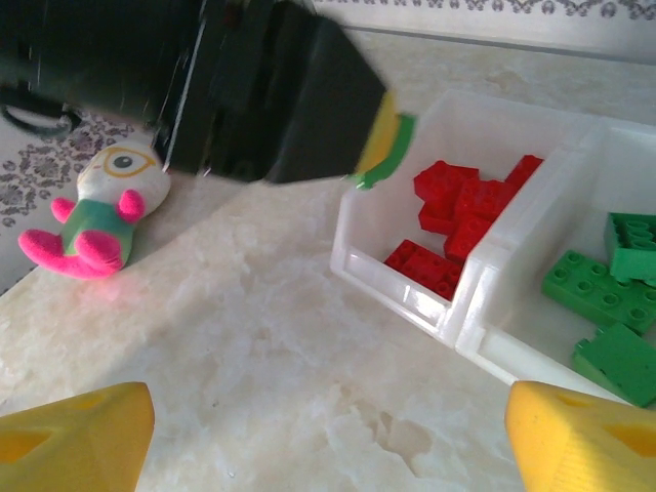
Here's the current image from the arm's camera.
> Which one is deeper in the image, the point at <428, 382> or the marbled counter located at <257, 338>?
(A) the marbled counter located at <257, 338> (B) the point at <428, 382>
A
> From where this photo was taken, how far away is the point at <122, 439>?
(A) 45.2 centimeters (B) 8.1 centimeters (C) 25.4 centimeters (D) 14.3 centimeters
B
> Work out how far the point at <494, 435> is from the camera's viewpoint.
(A) 25.3 centimeters (B) 12.2 centimeters
A
> Tell me the distance from the viewpoint to the point at <601, 49>.
(A) 61.8 centimeters (B) 42.6 centimeters
B
> how far past the point at <194, 429> is the point at <384, 17>, depth-wise
(A) 27.9 centimeters (B) 19.0 centimeters (C) 41.1 centimeters (D) 12.9 centimeters
A
> Estimate the real-world distance between the marbled counter located at <257, 338> and the point at <384, 17>.
(A) 90.3 centimeters (B) 157.8 centimeters (C) 275.9 centimeters (D) 51.6 centimeters
D
